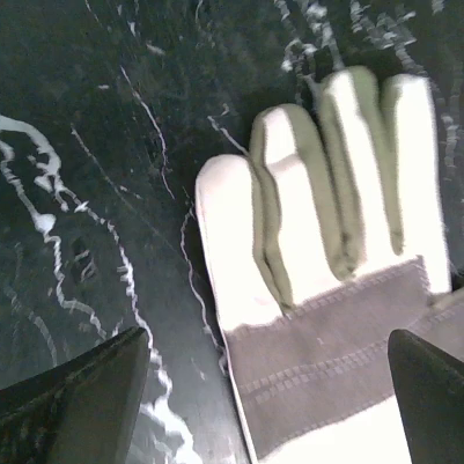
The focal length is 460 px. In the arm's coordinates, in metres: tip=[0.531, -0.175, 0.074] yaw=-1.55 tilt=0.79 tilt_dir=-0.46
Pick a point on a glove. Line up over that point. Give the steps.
Glove: pixel (323, 240)
Going straight down, the gripper lands at: (218, 305)
Offset right in the image: about 0.053 m
Offset up in the image: about 0.025 m
Image right, in the arm's axes = (cos(yaw), sin(yaw)) = (cos(-1.55), sin(-1.55)) = (0.021, -1.000)
Image up, in the arm's axes = (-sin(yaw), cos(yaw)) = (1.000, 0.021)
Move = offset right * image right + offset up * image up = 0.053 * (0.021, -1.000) + 0.025 * (1.000, 0.021) = (0.026, -0.052) m
Goal = tip + move = (0.531, -0.175) + (0.026, -0.052) = (0.557, -0.227) m
Length of the move = sqrt(0.026^2 + (-0.052)^2) = 0.058 m
Lined up before the move (within 0.02 m)? 0.058 >= 0.02, so no
